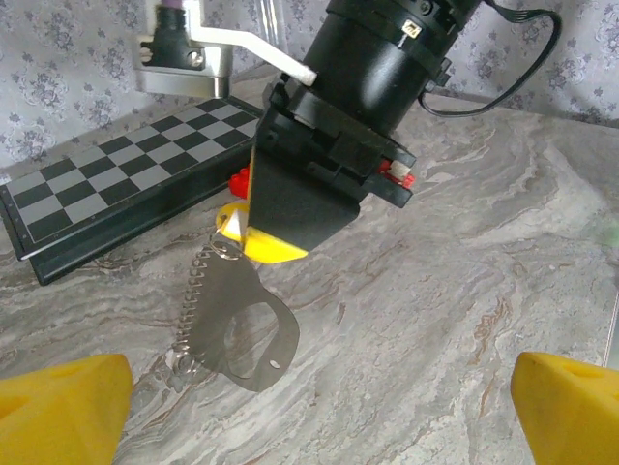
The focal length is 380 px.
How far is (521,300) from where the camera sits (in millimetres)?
335

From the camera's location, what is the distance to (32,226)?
412 mm

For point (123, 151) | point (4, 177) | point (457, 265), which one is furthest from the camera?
point (4, 177)

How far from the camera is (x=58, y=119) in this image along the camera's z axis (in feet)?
1.93

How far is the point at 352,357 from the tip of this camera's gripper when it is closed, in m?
0.23

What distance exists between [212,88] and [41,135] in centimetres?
56.6

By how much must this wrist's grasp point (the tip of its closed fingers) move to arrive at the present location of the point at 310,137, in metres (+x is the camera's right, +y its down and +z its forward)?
(-0.003, -0.078, 0.079)

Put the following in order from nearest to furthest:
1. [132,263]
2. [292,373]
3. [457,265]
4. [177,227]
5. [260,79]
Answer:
[292,373]
[457,265]
[132,263]
[177,227]
[260,79]

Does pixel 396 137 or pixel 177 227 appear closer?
pixel 177 227

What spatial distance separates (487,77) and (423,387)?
1.938 ft

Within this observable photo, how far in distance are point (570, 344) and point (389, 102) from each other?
0.860 feet

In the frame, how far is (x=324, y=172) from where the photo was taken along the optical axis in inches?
7.19

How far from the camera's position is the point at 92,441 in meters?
0.08

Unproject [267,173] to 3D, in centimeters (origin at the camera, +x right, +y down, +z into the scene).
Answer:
(-2.2, -2.7, 17.5)

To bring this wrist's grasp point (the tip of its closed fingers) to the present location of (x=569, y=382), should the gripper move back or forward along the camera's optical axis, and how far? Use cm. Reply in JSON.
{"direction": "back", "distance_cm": 2.0}

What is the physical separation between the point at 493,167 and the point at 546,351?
261 millimetres

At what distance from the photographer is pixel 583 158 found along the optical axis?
48.0cm

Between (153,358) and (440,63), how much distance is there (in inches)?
12.21

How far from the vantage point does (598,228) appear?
1.279 feet

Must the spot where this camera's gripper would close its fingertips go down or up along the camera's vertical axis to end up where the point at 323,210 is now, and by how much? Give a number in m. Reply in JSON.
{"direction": "up", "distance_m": 0.046}

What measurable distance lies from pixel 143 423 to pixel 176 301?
4.51 inches

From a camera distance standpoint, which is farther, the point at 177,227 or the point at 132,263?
the point at 177,227

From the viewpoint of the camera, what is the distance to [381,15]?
15.3 cm

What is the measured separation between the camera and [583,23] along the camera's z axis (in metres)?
0.55

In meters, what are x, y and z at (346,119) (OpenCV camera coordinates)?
(0.012, -0.043, 0.144)

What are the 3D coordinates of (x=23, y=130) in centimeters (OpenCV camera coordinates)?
(-43.0, -15.2, 55.5)
